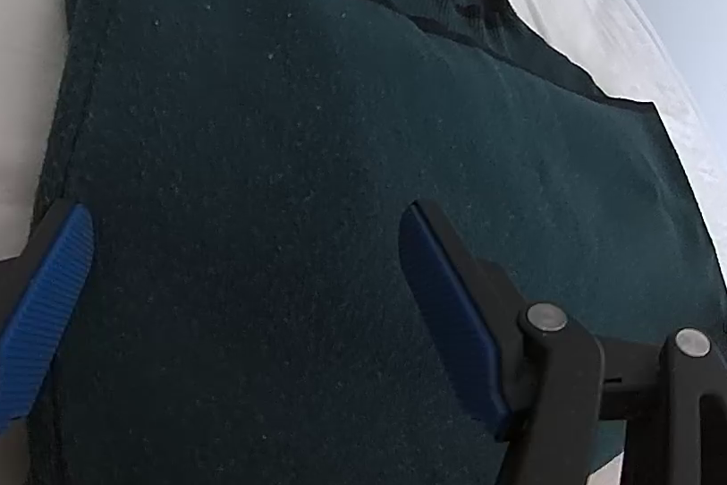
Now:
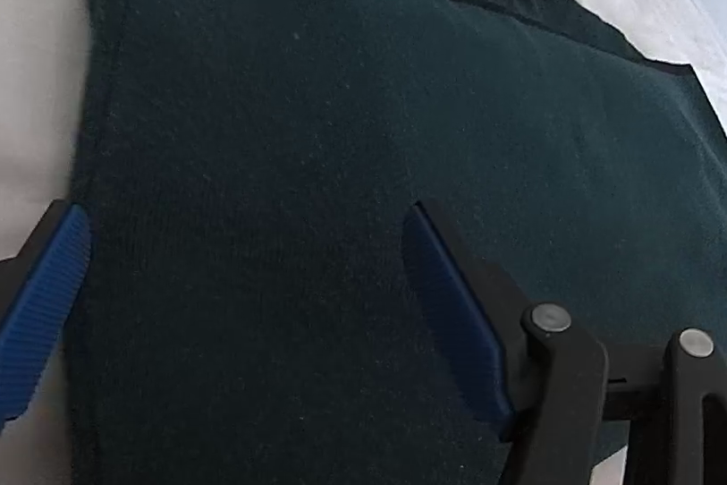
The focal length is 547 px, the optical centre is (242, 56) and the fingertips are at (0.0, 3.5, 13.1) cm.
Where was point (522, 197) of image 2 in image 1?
[482, 227]
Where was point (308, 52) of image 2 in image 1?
[282, 72]
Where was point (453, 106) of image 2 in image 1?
[419, 134]
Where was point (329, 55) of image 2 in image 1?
[300, 75]
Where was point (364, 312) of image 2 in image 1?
[323, 331]
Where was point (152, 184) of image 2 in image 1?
[120, 191]
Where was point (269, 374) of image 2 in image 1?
[230, 389]
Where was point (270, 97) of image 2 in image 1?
[240, 113]
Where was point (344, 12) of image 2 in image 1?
[318, 35]
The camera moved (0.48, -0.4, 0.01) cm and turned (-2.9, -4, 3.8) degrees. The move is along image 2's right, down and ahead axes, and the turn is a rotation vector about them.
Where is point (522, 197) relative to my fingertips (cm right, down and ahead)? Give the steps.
Same point in image 1: (482, 227)
Lens distortion: too large to triangulate
Estimated depth ≈ 20.0 cm
Right of the camera ≈ 11.6 cm
Down from the camera ≈ 5.8 cm
From the fingertips = (right, down, depth) − fingertips = (11.6, 5.8, 20.0) − (0.0, 3.5, 13.1) = (11.6, 2.3, 6.9) cm
Would closing now pinch that exact spot? no
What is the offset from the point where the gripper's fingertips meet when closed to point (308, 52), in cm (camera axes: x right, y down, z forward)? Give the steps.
Same point in image 1: (282, 72)
Lens distortion: small
Without the rotation = (282, 72) rotated by (2.9, 4, -3.8) degrees = (321, 40)
Parallax in x = 321 − 308 = 13 px
Pixels from centre = 321 − 242 = 79 px
Depth = (focal length × move right − pixels from centre × move ahead) / parallax = (547 × 0.48 − 79 × 0.01) / 13 = (262.56 − 0.79) / 13 = 261.77 / 13 = 20.1 cm
Right of the camera = (x − centre x) × depth / focal length = (308 − 242) × 20.1 / 547 = 2.4 cm
Down from the camera = (y − centre y) × depth / focal length = (52 − 56) × 20.1 / 547 = -0.1 cm
From the fingertips = (right, down, depth) − fingertips = (2.4, -0.1, 20.1) − (0.0, 3.5, 13.1) = (2.4, -3.6, 7.0) cm
Would closing now pinch that exact spot? no
